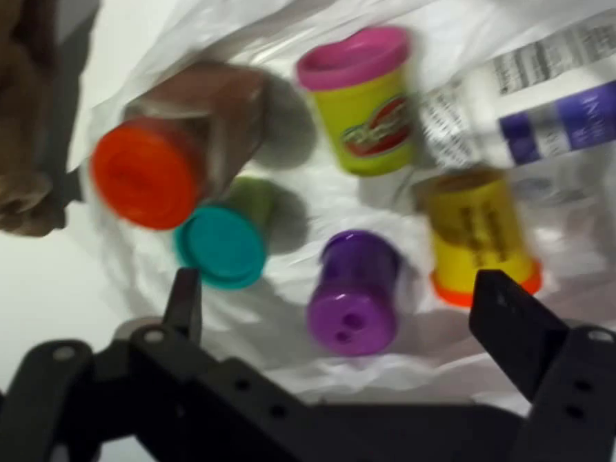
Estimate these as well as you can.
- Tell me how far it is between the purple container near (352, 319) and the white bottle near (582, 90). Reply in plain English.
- They're about 142 mm apart.
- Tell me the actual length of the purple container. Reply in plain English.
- Looks like 70 mm.
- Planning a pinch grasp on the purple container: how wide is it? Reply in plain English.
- Roughly 40 mm.
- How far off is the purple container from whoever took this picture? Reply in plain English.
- Estimated at 261 mm.
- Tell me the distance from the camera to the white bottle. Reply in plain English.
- It's roughly 181 mm from the lens.
